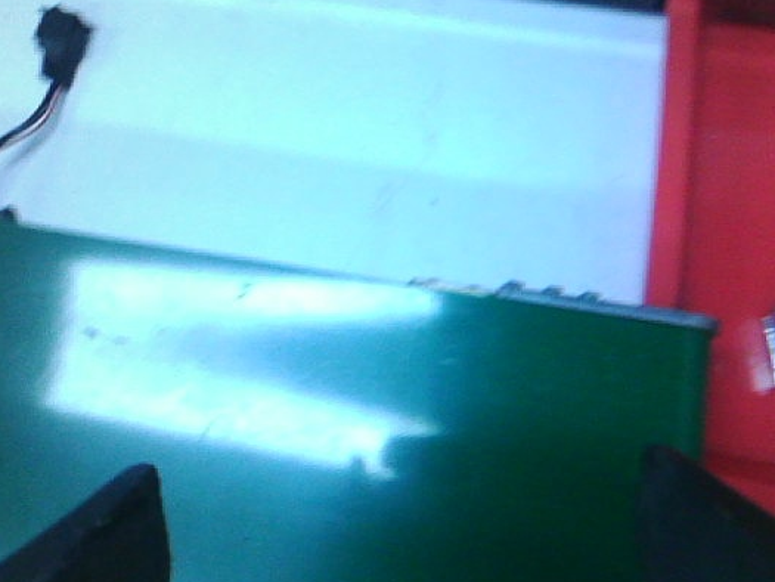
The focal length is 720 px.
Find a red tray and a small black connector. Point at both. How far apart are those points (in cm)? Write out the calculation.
Red tray: pixel (763, 183), depth ≈ 34.1 cm
Small black connector: pixel (62, 34), depth ≈ 36.4 cm
Offset across the image ≈ 34.5 cm
Depth offset = 36.4 - 34.1 = 2.3 cm
Total distance = √(offset across the image² + depth offset²) = √(34.5² + 2.3²) = 34.6 cm
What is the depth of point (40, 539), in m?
0.087
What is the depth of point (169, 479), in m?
0.262
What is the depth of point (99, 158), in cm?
36.1
